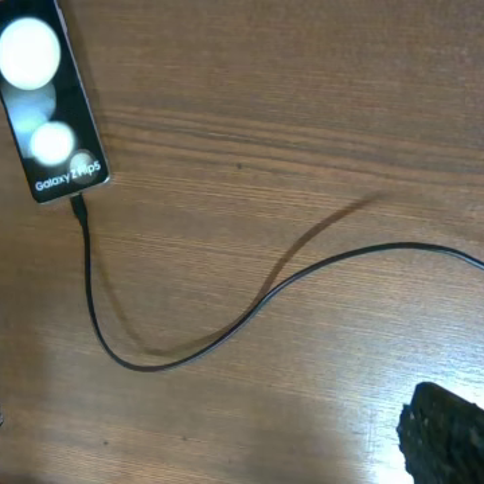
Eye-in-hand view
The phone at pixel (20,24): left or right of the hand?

left

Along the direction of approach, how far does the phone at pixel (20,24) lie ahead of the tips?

317mm

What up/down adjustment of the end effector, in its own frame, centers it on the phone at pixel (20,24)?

85mm up

